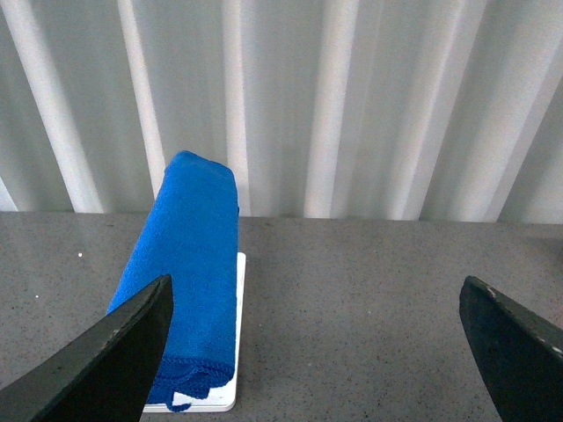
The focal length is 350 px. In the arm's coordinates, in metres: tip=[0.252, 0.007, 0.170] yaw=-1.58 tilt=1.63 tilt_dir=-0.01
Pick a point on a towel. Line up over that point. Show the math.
Towel: at (188, 239)
Spot straight below the gripper: below the picture
Error right in the picture ≈ -0.092 m
Error up in the picture ≈ 0.205 m
Picture right, in the arm's axes = (cos(yaw), sin(yaw)) = (cos(-1.58), sin(-1.58)) = (-0.009, -1.000)
Picture up, in the arm's axes = (-sin(yaw), cos(yaw)) = (1.000, -0.009)
Move = error right * picture right + error up * picture up = -0.092 * (-0.009, -1.000) + 0.205 * (1.000, -0.009) = (0.206, 0.090) m
Target = tip + move = (0.252, 0.007) + (0.206, 0.090) = (0.458, 0.097) m
Length of the move = sqrt(0.206^2 + 0.090^2) = 0.225 m
Lined up to begin with (within 0.02 m)? 0.225 >= 0.02, so no
